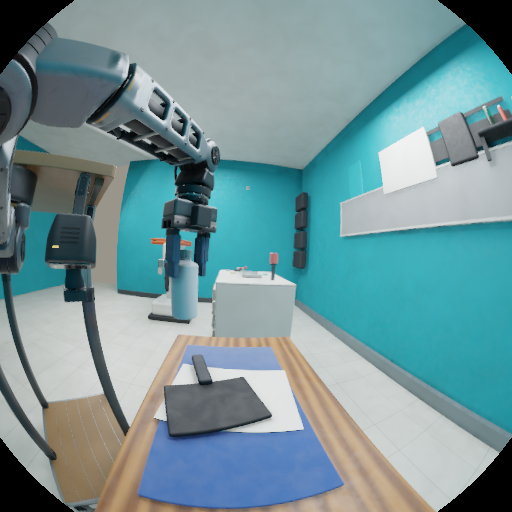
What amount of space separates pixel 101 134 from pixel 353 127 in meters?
4.373

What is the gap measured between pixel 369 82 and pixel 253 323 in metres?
2.808

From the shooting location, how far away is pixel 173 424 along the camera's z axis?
259 mm

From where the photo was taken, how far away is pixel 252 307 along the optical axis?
117.3 centimetres

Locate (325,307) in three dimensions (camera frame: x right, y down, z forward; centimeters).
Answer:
(114.8, 85.0, 290.1)

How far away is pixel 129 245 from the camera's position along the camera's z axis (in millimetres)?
3615

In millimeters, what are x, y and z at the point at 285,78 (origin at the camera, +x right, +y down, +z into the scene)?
(347, -2090, 1510)

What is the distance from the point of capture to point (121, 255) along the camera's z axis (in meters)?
3.587

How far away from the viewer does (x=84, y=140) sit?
2156mm

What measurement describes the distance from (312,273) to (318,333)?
50.14 inches

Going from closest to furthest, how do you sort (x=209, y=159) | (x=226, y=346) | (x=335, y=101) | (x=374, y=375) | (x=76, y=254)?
(x=76, y=254) < (x=209, y=159) < (x=226, y=346) < (x=374, y=375) < (x=335, y=101)

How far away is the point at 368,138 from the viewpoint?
180.2 cm

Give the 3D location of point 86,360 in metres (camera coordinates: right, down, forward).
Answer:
(-1.660, 1.024, 1.110)

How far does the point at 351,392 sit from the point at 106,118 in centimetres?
194.4

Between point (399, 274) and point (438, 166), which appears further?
point (399, 274)

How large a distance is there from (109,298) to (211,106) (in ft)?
13.313

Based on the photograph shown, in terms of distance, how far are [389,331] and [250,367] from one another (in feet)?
5.615

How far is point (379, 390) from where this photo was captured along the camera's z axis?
1.115 m

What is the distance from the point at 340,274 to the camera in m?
2.562

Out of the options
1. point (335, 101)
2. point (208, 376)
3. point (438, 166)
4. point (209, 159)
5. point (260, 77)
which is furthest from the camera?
point (335, 101)

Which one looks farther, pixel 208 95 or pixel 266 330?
pixel 208 95

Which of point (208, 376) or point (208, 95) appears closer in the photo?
point (208, 376)

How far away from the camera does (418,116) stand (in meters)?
0.967
